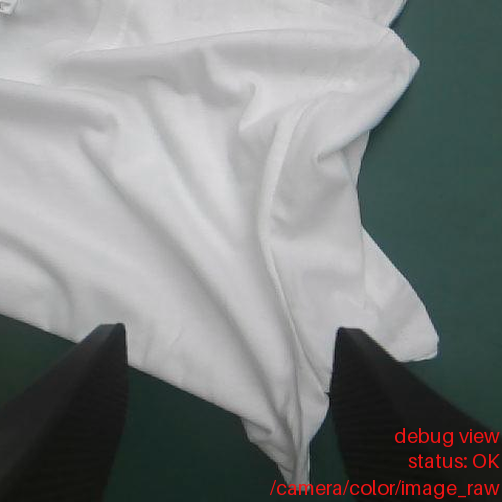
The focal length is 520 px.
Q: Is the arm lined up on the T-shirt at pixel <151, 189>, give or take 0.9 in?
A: No.
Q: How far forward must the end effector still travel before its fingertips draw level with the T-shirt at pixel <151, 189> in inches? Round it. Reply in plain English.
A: 8 in forward.
